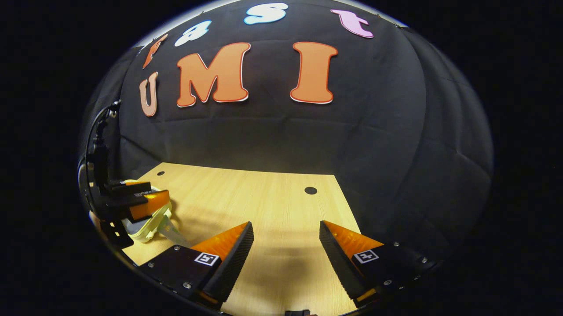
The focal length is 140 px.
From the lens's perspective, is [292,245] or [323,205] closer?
[292,245]

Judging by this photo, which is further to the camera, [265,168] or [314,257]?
[265,168]

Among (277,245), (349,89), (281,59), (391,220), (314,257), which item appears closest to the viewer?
(314,257)

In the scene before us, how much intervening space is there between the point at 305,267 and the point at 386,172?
23.25 inches

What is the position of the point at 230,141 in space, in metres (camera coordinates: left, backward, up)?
(0.234, -0.600, 0.106)

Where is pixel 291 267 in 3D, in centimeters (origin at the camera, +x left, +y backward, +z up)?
(-2.2, -25.7, -29.5)

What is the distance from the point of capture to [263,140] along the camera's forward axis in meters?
0.591

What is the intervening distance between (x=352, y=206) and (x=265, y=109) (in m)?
0.746

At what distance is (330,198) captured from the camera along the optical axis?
1.716 ft

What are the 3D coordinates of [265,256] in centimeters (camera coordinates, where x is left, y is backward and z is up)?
(4.4, -28.8, -27.4)

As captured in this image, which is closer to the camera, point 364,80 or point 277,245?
point 277,245

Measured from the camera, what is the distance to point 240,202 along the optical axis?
48.3cm

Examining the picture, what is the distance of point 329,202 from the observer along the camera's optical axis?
498 mm

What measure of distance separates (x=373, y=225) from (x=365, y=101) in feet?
2.638

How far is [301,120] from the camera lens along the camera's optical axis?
52.9cm

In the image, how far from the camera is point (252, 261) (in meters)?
0.268

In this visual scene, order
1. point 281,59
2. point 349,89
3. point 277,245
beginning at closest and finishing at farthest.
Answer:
point 277,245
point 281,59
point 349,89

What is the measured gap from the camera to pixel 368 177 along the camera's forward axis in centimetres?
61.1

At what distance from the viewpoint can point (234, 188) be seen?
0.564 meters

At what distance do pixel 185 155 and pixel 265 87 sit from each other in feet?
1.921

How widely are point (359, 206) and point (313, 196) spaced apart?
395 millimetres

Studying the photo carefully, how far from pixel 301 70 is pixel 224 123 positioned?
1.281 feet

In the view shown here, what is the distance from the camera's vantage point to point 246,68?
0.402 m
